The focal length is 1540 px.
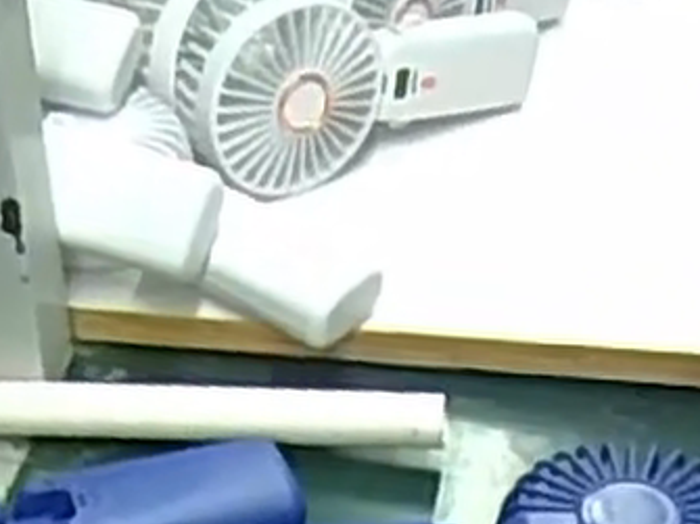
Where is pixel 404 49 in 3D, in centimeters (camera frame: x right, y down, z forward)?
(2.4, -9.4, 69.5)

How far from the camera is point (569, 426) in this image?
60.5 centimetres

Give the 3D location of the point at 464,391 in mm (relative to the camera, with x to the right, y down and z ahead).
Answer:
(46, 51, 611)

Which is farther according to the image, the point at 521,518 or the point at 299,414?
the point at 299,414

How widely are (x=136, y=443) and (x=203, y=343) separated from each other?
6.3 cm

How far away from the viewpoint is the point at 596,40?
0.86 metres

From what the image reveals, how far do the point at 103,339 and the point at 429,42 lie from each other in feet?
0.66

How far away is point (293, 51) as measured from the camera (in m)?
0.66

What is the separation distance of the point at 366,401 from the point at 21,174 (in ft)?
0.48

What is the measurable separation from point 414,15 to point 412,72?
39 millimetres

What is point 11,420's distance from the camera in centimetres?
56.9

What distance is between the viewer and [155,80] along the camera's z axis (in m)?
0.67

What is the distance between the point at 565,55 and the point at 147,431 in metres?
0.38

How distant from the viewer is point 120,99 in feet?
2.14

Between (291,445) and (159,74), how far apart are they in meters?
0.19

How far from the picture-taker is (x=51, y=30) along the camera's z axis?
638 millimetres

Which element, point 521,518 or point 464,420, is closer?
point 521,518

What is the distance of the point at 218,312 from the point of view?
615mm

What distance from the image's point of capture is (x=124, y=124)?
0.64m

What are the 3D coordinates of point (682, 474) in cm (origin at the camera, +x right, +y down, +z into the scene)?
(10.8, 6.9, 50.1)
